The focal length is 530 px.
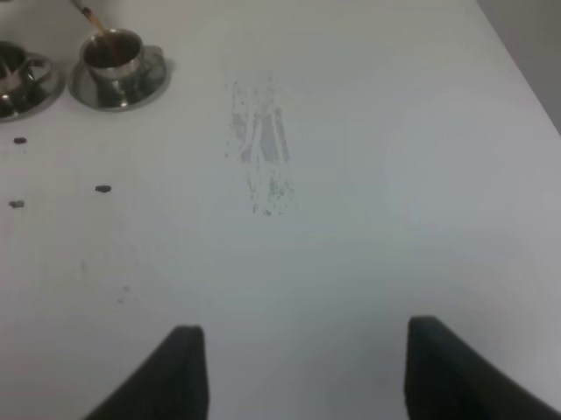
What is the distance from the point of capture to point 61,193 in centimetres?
44.4

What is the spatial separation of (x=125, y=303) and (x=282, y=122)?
0.213 meters

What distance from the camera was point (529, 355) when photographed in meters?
0.354

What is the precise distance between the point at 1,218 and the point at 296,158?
244 millimetres

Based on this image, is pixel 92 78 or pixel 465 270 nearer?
pixel 465 270

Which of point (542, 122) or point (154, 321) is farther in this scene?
point (542, 122)

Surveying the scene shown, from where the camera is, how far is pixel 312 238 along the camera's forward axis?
0.412m

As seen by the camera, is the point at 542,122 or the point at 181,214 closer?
the point at 181,214

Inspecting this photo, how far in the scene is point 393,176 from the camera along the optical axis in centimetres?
44.7

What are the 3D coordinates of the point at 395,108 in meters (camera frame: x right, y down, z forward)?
(0.105, -0.094, 0.495)

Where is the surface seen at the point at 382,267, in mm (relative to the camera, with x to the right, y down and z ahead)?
(74, 42, 396)

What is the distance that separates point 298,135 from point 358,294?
0.164m

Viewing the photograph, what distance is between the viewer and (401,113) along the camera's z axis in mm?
491

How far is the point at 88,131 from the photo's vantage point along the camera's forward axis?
0.486m

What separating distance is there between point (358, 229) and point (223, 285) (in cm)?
11.3

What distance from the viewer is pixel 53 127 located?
490mm

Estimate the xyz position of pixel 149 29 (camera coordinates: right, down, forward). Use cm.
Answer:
(-14.2, -19.4, 57.4)

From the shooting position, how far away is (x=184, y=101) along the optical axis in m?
0.507

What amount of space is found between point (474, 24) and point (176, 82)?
31.6 centimetres

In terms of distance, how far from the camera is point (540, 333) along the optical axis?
0.363 m

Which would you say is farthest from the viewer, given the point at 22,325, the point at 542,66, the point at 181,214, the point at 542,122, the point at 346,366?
the point at 542,66

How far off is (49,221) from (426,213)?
0.980 feet

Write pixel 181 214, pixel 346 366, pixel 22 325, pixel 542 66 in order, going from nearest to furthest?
pixel 346 366
pixel 22 325
pixel 181 214
pixel 542 66
